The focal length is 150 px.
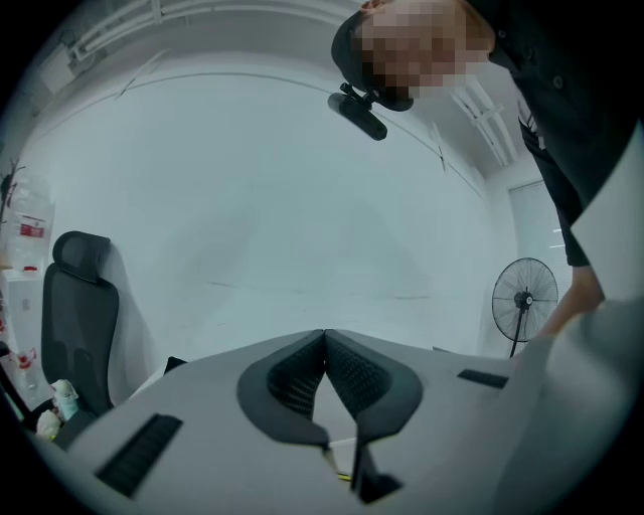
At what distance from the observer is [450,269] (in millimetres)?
833

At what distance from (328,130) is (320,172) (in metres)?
0.24

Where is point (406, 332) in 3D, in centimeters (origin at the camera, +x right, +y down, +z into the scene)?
(43.2, 41.1, 68.0)

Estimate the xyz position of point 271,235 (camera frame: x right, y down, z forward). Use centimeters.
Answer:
(-17.2, -5.9, 48.9)

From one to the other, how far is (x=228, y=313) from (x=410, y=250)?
81.6 cm

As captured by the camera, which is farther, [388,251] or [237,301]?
[388,251]

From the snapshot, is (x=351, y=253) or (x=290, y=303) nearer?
(x=290, y=303)

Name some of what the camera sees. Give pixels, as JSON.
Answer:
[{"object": "black office chair", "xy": [76, 323]}, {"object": "standing fan", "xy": [525, 300]}]

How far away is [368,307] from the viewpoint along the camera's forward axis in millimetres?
604

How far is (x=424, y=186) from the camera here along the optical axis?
0.78m

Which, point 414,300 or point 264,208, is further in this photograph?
point 414,300

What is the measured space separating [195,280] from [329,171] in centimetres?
62.6

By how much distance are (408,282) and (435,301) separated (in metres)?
0.30

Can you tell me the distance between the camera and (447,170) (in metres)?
0.92

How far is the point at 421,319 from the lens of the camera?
72.3 cm

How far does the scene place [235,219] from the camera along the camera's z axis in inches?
17.79

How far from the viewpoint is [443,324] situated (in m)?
0.81

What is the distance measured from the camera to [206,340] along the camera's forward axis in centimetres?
39.0
